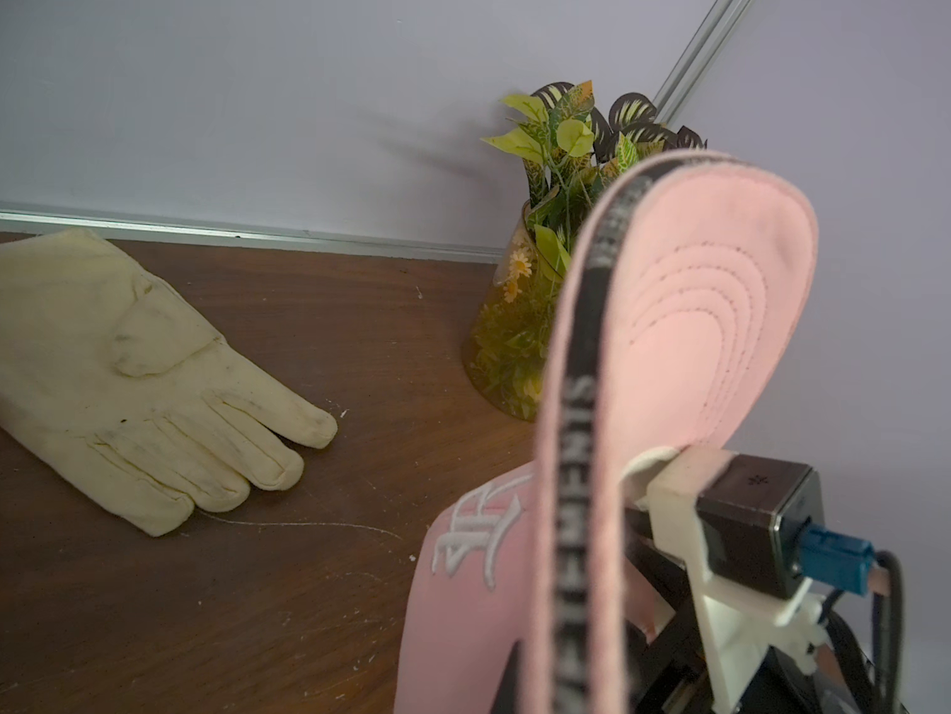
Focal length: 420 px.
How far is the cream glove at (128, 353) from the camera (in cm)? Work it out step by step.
Real size ≈ 14.2 cm
Edge pixels: (44, 460), (176, 294)
Apparent size = √((176 - 44)² + (460 - 294)²) = 212 px
Distance from the camera = focal length · real size / apparent size = 420 · 14.2 / 212 = 28.1 cm
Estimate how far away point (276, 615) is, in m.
0.27
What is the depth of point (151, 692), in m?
0.22
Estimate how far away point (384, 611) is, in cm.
30.1
